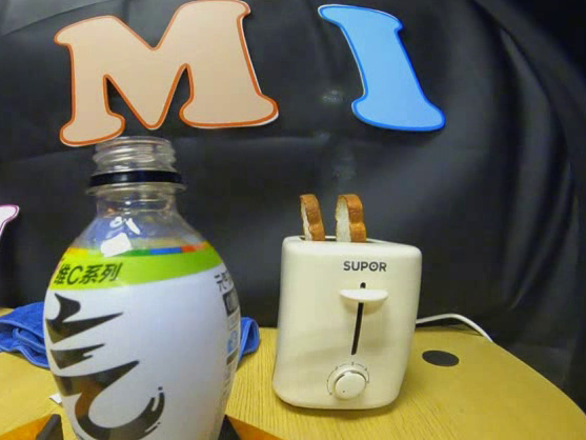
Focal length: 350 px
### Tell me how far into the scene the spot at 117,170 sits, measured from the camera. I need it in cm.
9.4 cm

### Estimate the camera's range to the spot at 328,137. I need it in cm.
56.9 cm

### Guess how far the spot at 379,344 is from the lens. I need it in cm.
27.5 cm

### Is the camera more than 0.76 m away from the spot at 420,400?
no

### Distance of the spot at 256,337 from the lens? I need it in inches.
19.0 in

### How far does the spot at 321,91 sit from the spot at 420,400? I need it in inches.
20.9 in

